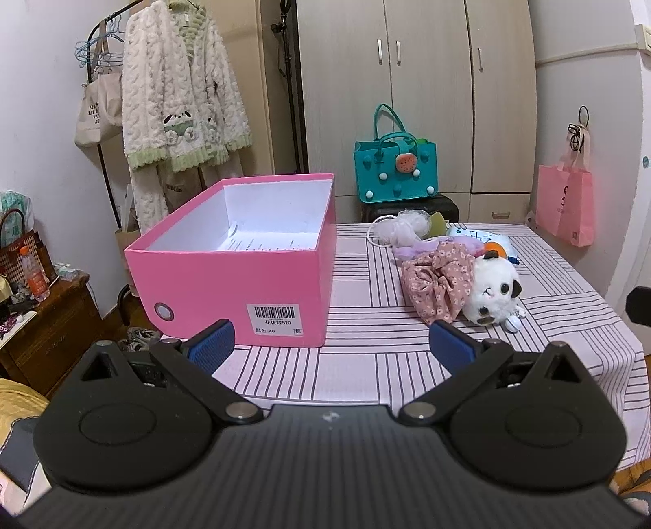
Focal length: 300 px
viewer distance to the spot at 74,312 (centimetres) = 70.4
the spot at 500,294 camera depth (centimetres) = 26.9
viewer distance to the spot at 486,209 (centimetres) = 126.2
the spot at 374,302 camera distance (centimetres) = 35.9
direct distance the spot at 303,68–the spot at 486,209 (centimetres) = 100.1
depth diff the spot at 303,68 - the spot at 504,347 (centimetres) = 92.8
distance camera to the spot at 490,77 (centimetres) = 99.0
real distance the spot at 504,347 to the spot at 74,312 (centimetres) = 108.3
